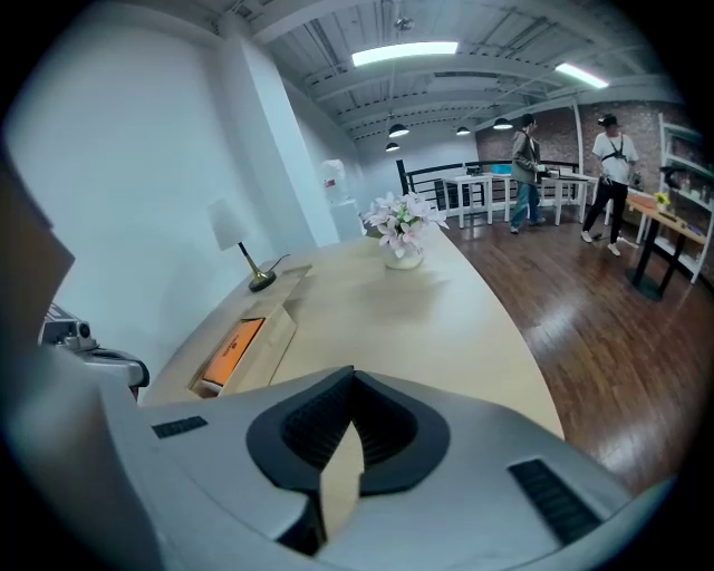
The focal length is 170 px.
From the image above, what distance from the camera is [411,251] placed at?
429 millimetres

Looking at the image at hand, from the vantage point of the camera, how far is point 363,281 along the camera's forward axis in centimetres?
47.5

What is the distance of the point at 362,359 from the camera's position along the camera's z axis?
273mm

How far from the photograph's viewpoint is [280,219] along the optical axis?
3.668ft

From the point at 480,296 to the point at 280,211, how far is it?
123.7 cm

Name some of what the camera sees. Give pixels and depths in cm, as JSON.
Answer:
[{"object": "pack", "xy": [237, 341], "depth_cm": 27.0}]

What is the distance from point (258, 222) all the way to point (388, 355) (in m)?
1.151

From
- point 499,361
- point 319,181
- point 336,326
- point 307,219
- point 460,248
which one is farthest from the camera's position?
point 460,248

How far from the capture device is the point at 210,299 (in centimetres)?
64.0

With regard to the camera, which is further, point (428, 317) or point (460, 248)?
point (460, 248)

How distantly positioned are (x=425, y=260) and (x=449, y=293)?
16.0 centimetres

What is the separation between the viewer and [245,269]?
874mm

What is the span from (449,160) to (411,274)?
5780 mm

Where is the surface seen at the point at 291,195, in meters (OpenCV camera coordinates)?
(-0.431, -0.589, 1.025)

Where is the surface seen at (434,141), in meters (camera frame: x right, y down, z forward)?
(2.333, -4.200, 3.839)

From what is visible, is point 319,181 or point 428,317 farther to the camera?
point 319,181

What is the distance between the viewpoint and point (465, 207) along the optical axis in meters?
2.722

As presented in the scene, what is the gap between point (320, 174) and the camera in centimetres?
152.5
